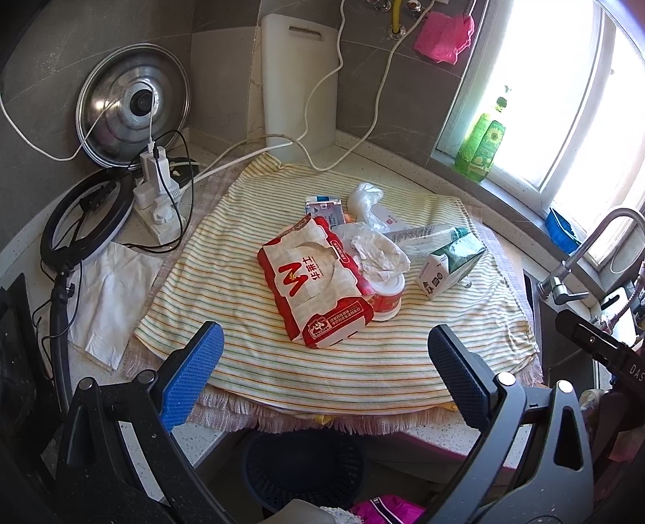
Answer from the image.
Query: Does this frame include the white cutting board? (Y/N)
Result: Y
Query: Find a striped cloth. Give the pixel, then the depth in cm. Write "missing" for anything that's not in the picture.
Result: (262, 362), 25 centimetres
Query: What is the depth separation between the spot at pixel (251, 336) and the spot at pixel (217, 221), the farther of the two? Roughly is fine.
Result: 11 centimetres
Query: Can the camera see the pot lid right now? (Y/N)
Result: Y
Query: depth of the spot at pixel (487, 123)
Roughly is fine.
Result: 45 centimetres
